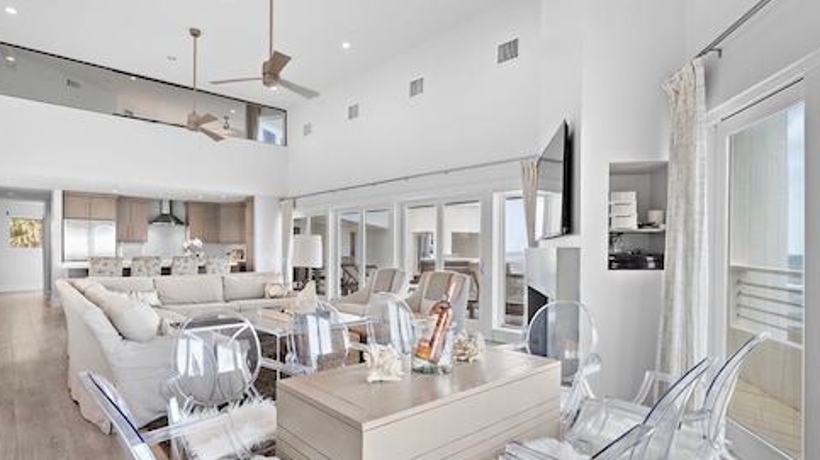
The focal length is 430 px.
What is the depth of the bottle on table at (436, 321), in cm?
182.7
